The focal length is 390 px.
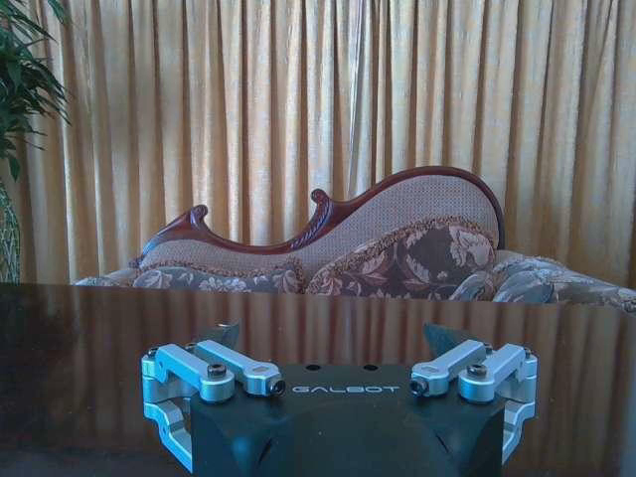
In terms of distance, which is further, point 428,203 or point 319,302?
point 428,203

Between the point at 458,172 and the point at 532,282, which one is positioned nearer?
the point at 532,282

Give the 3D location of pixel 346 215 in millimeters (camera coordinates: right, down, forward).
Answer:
(147, -118, 1754)

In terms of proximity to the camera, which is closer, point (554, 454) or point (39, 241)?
point (554, 454)

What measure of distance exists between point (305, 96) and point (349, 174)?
1.672ft

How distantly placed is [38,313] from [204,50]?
6.963ft

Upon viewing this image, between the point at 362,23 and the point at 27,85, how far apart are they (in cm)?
171.2

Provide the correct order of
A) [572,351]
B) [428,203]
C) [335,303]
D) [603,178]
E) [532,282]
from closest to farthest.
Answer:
[572,351] → [335,303] → [532,282] → [428,203] → [603,178]

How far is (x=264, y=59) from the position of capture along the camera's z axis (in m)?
2.191

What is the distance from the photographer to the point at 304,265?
1632 mm

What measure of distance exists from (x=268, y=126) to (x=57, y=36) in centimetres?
137.4

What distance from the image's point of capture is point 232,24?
2.193m

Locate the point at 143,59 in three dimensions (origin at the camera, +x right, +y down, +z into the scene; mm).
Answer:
(-999, -1072, 2262)

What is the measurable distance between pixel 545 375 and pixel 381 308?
22.1cm

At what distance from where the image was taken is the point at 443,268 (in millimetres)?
1417

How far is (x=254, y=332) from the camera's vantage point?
17.74 inches

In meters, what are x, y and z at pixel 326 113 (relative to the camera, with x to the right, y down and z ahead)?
(0.072, -0.718, 2.183)

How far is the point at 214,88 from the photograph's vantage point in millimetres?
2254

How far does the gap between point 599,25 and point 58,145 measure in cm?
315.6

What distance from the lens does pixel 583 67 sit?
2077 mm

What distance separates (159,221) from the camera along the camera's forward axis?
7.874 ft

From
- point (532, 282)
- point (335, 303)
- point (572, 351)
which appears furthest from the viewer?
point (532, 282)

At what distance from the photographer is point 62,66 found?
2.291 metres
